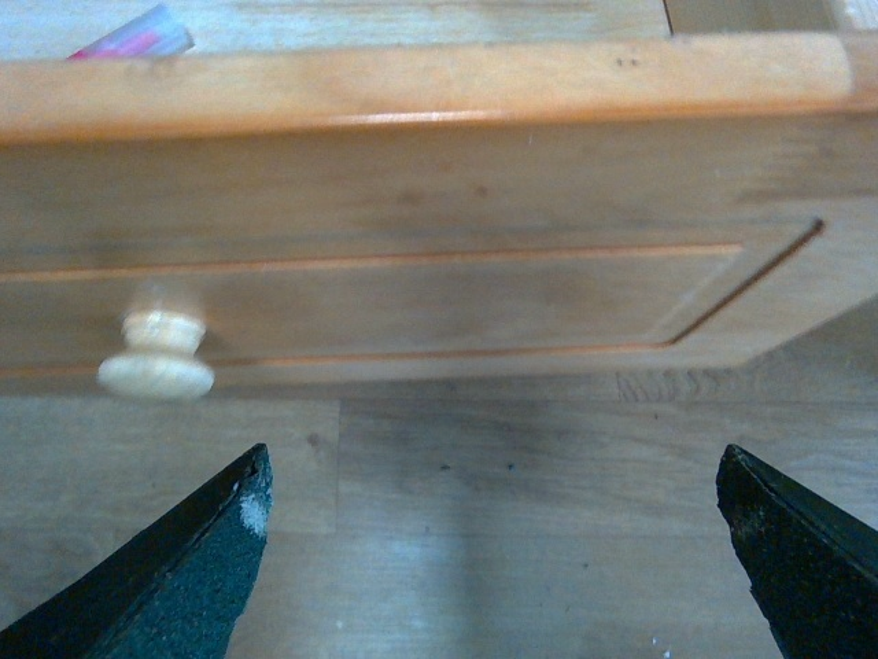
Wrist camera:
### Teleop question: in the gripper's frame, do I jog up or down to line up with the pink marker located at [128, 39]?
up

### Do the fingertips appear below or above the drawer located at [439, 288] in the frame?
below

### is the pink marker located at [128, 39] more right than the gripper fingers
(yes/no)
no

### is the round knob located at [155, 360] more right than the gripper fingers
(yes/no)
no

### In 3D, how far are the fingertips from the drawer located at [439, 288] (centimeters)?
3.9

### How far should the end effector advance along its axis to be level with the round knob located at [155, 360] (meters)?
0.031

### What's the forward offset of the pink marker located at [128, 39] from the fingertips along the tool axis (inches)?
6.0

